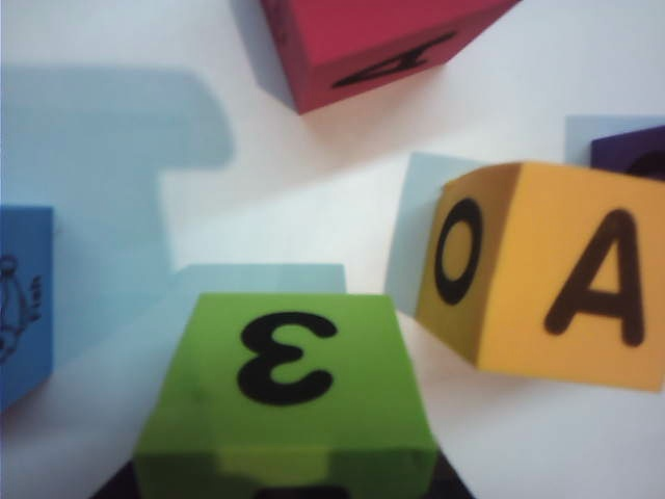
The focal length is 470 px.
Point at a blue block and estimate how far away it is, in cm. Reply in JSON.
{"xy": [26, 226], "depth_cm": 12.7}
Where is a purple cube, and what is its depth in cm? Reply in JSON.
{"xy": [636, 153], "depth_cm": 14.0}
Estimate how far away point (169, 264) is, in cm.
14.7
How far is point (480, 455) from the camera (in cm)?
16.9
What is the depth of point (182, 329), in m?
0.15
